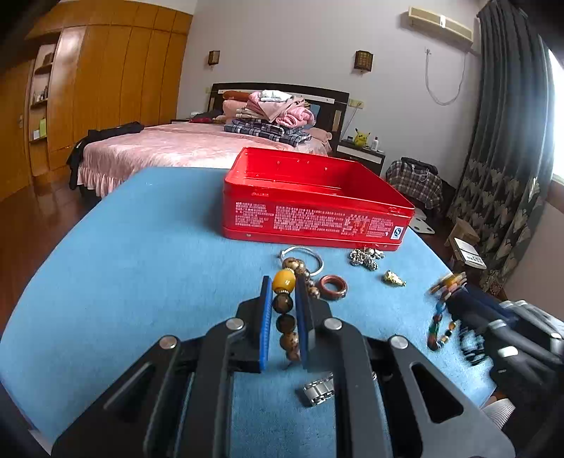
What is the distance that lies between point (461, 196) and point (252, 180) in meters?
2.168

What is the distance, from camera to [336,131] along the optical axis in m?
2.188

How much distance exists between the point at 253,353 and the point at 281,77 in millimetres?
2879

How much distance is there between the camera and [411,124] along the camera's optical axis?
1858mm

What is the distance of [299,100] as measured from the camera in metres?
1.316

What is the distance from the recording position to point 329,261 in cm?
23.8

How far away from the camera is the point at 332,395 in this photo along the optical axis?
0.352 feet

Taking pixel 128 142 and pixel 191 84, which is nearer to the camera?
pixel 128 142

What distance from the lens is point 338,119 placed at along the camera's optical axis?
2126mm

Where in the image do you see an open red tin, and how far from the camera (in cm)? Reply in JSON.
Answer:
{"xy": [317, 200], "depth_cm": 22.9}

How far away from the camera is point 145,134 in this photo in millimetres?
1226

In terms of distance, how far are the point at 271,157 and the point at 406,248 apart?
0.299 metres

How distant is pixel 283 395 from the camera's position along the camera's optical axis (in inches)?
4.25

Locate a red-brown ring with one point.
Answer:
(333,287)

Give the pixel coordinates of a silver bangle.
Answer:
(310, 255)

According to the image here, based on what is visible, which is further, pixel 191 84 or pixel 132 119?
pixel 191 84

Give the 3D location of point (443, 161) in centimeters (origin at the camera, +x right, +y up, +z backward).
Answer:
(179.1, 78.3, -185.0)

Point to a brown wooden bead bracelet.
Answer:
[286,317]

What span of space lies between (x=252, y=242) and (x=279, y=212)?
1.87 inches

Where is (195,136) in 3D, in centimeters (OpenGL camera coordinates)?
(-55.2, 59.4, -118.0)

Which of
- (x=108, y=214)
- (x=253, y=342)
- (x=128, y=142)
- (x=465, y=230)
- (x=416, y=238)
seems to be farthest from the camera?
(x=465, y=230)
